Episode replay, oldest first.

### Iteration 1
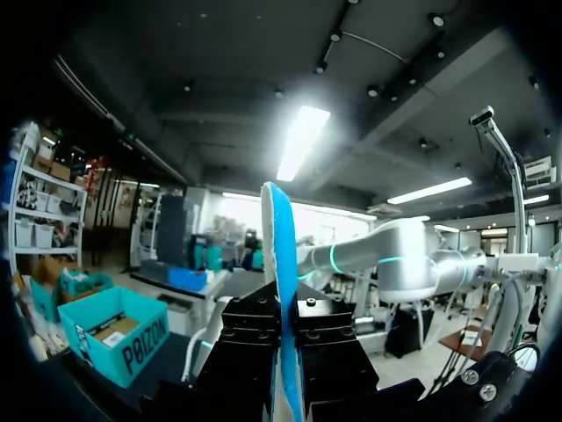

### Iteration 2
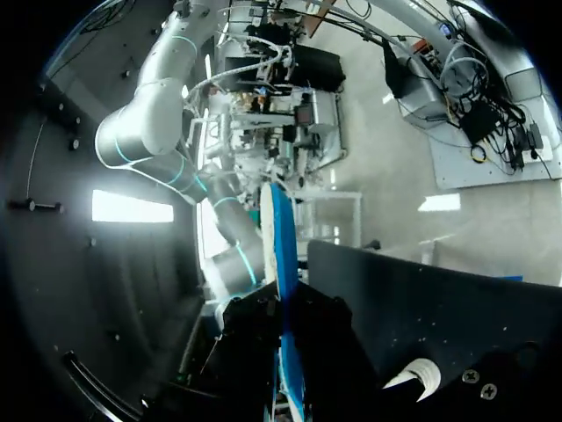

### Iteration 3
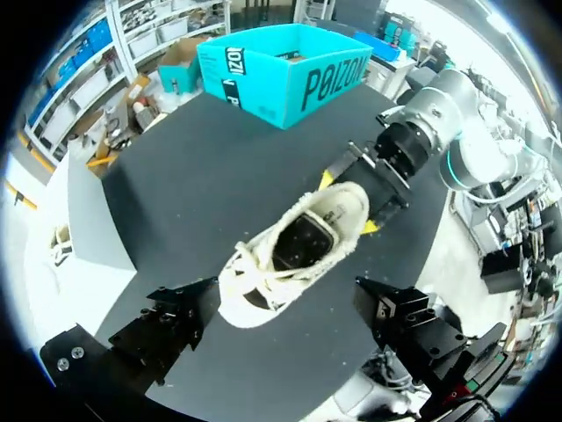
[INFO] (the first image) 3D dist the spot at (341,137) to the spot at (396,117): 103 centimeters
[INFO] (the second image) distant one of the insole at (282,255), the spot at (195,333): the spot at (195,333)
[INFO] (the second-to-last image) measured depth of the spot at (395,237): 112 centimeters
